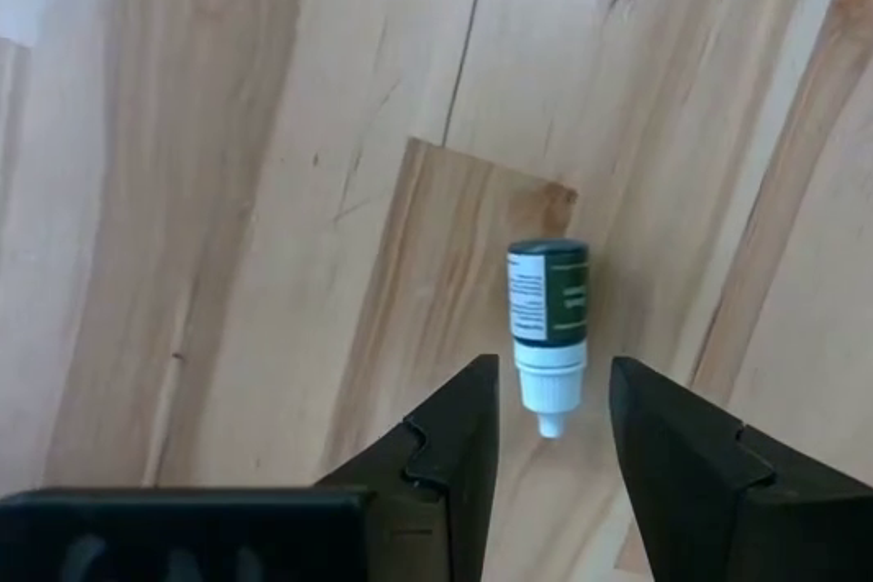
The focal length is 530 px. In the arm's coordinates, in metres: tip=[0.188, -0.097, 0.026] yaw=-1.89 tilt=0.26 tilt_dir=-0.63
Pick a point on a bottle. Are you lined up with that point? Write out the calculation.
Bottle: at (546, 261)
Going straight down, the gripper lands at: (556, 372)
Error right in the picture ≈ -0.003 m
Error up in the picture ≈ 0.025 m
Picture right, in the arm's axes = (cos(yaw), sin(yaw)) = (cos(-1.89), sin(-1.89)) = (-0.314, -0.949)
Picture up, in the arm's axes = (-sin(yaw), cos(yaw)) = (0.949, -0.314)
Move = error right * picture right + error up * picture up = -0.003 * (-0.314, -0.949) + 0.025 * (0.949, -0.314) = (0.025, -0.005) m
Goal = tip + move = (0.188, -0.097) + (0.025, -0.005) = (0.213, -0.102) m
Length of the move = sqrt(0.025^2 + (-0.005)^2) = 0.025 m
Lined up (within 0.02 m)? 0.025 >= 0.02, so no
